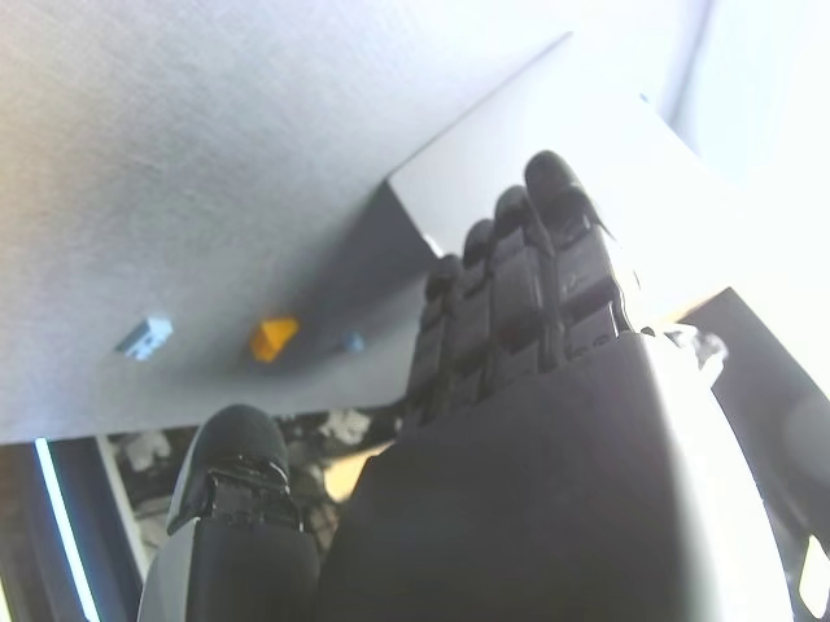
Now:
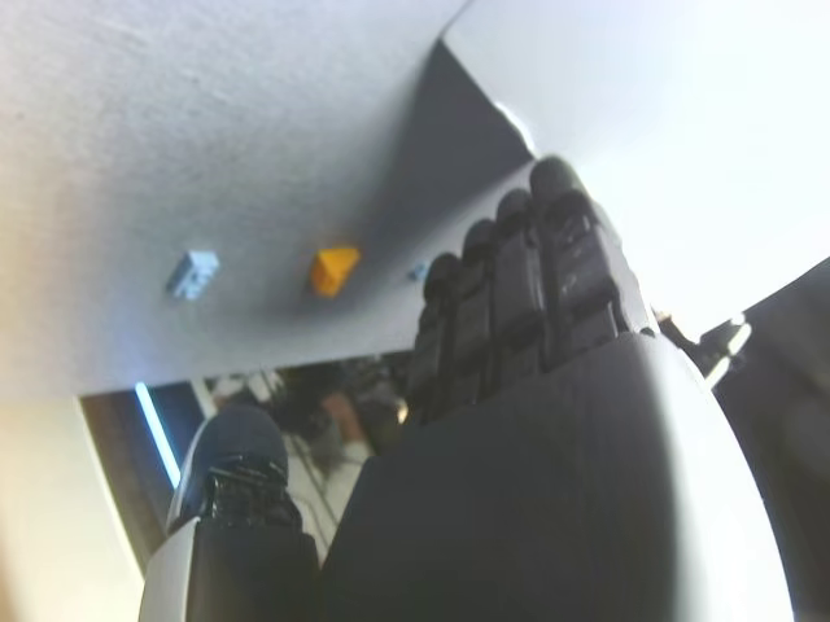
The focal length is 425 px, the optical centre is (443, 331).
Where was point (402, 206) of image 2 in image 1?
[342, 290]
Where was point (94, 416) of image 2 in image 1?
out of view
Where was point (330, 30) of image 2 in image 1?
[301, 170]
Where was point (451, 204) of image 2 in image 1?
[385, 289]
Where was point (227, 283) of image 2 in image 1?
[173, 346]
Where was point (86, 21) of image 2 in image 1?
[117, 155]
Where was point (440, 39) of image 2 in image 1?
[386, 180]
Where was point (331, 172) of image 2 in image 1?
[285, 263]
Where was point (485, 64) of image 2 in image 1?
[416, 205]
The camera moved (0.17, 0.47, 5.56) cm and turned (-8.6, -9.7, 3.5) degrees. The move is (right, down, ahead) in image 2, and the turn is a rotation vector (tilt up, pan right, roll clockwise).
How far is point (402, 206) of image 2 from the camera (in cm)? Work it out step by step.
In image 1: (342, 290)
Lens distortion: small
Without the rotation = (342, 290) rotated by (8.6, 9.7, -3.5) degrees = (410, 230)
Disparity in y = 230 - 206 = 24 px
Pixels from centre = 230 - 331 = -101 px
Depth = (focal length · move down - pixels from centre · move ahead) / disparity = (425 · 0.47 - (-101) · 5.56) / 24 = (199.75 - (-561.56)) / 24 = 761.31 / 24 = 31.7 cm
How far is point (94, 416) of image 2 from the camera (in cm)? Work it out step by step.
In image 1: out of view, so can't triangulate
Depth by eye ≈ 51.7 cm
